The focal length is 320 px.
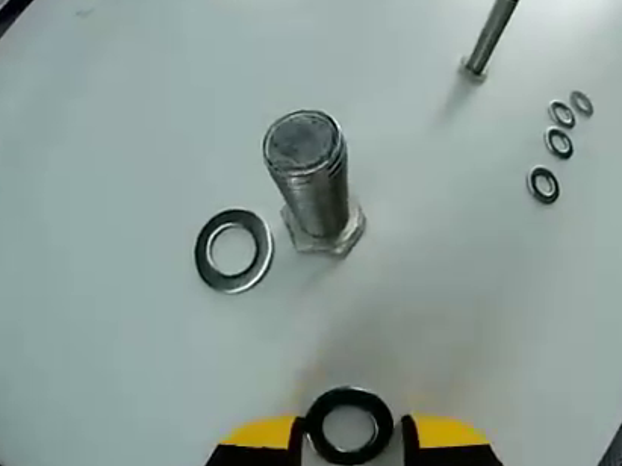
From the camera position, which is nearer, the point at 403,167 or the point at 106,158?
the point at 403,167

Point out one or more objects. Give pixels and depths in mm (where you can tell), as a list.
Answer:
- black washer (350, 427): 114 mm
- thin bolt (488, 35): 117 mm
- silver washer (232, 250): 138 mm
- thick threaded stud (306, 179): 72 mm
- white round table (71, 121)

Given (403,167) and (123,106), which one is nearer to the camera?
(403,167)

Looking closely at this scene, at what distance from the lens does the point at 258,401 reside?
4.75 inches

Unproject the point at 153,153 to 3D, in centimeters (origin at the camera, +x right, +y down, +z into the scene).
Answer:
(-8.6, -4.5, 15.7)

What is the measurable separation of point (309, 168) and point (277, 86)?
4.27 inches

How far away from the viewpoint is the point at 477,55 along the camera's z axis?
0.133 metres

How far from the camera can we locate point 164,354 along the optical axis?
0.130m

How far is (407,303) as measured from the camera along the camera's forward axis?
0.123m

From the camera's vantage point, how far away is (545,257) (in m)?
0.120

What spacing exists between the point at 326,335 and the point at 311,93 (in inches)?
4.58

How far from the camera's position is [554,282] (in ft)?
0.382

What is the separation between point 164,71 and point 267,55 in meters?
0.069

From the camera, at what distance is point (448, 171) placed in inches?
5.31

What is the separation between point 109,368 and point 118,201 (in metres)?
0.088

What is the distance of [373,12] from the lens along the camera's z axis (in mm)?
166

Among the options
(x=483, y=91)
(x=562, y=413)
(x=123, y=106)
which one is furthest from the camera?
(x=123, y=106)

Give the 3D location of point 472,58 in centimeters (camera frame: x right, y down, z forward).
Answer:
(8.2, -9.8, 13.8)
